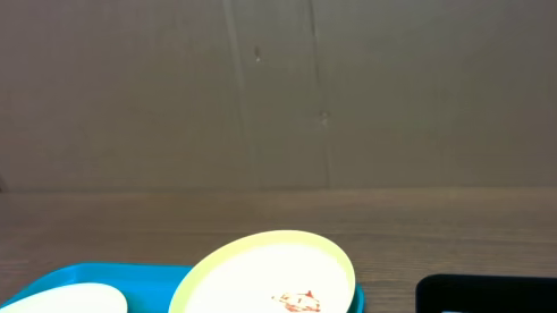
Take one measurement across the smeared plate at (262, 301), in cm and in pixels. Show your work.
Physical size ≈ 18.0 cm
Edges: (171, 302), (351, 302)
Size in pixels = 351 - 171 = 180 px
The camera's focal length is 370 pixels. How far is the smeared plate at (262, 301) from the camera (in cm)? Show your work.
Depth = focal length · physical size / size in pixels = 370 · 18.0 / 180 = 37.0 cm
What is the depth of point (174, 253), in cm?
51.7
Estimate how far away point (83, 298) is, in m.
0.414
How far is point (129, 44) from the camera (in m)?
0.639
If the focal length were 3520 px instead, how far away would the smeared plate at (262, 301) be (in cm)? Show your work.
Depth = focal length · physical size / size in pixels = 3520 · 18.0 / 180 = 352.0 cm
